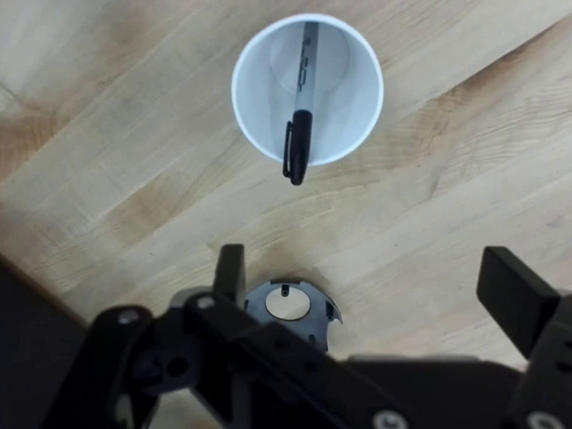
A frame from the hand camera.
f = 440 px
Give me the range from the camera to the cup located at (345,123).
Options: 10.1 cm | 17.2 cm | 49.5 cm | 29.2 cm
29.2 cm
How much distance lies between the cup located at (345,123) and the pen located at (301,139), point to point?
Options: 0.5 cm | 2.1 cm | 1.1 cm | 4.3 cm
4.3 cm
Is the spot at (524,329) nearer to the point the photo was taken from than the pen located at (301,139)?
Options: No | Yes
Yes
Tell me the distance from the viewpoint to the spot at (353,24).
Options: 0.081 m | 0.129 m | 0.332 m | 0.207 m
0.332 m
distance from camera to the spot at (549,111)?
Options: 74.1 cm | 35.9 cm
35.9 cm
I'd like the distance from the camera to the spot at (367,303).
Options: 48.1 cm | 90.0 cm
48.1 cm
